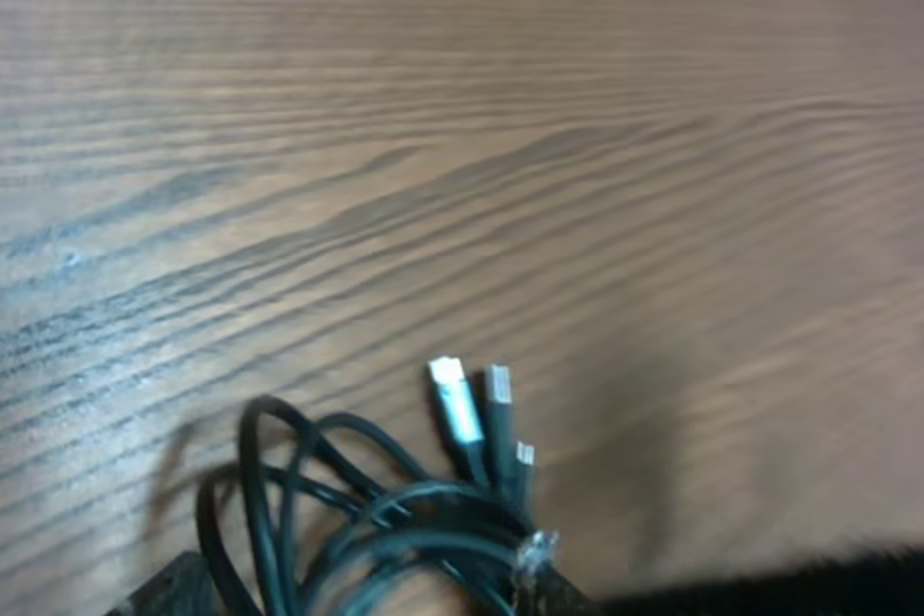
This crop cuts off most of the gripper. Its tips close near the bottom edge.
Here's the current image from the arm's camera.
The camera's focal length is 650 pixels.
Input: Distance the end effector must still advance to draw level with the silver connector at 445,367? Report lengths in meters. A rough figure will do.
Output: 0.12 m.
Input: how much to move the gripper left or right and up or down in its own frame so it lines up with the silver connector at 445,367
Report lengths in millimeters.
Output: 24 mm right and 25 mm down.
